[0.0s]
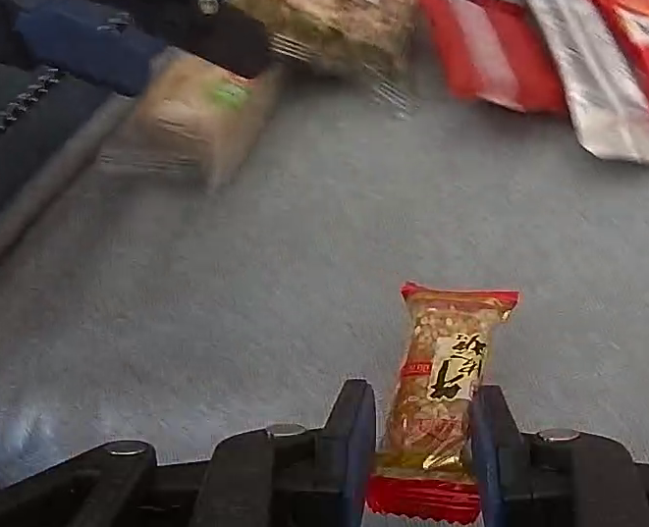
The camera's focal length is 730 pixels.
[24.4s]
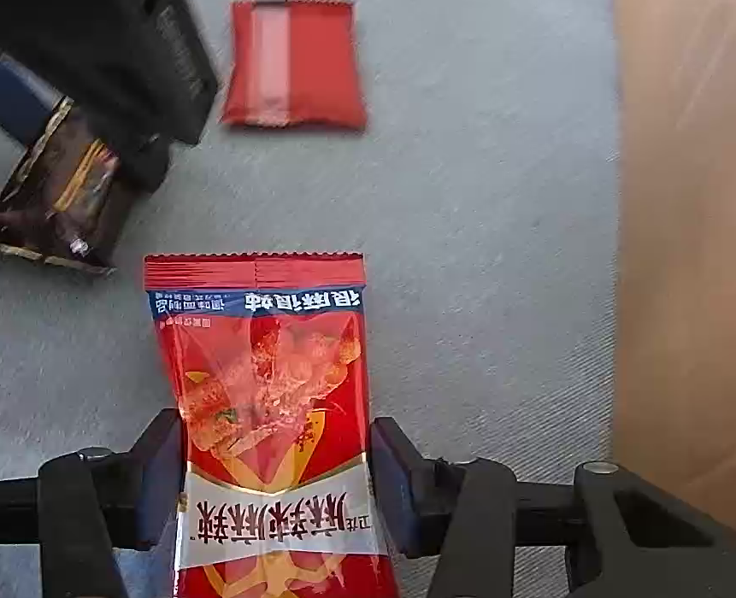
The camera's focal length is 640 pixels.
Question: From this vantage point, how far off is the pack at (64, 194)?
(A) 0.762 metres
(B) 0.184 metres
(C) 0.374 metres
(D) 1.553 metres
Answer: B

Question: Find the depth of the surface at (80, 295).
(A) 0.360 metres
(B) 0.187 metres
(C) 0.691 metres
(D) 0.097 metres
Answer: B

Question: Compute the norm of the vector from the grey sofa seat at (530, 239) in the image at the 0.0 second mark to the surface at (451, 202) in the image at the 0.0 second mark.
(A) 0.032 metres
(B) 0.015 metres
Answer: A

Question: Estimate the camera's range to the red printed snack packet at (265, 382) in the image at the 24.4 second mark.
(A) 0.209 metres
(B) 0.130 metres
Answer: B

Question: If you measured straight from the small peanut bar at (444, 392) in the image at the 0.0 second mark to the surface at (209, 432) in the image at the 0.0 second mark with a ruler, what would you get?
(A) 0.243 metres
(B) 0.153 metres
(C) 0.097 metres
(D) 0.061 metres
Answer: C

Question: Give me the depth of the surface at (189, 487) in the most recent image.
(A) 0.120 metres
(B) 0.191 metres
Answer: A

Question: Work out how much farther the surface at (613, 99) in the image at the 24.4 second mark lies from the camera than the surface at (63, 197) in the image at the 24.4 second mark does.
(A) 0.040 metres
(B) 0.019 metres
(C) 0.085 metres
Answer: C

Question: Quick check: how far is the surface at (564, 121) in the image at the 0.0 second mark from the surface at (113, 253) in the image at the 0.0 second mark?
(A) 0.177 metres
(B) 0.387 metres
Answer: A

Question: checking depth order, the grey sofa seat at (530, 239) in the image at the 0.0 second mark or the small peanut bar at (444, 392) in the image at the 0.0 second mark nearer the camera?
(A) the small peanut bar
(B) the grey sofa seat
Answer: A

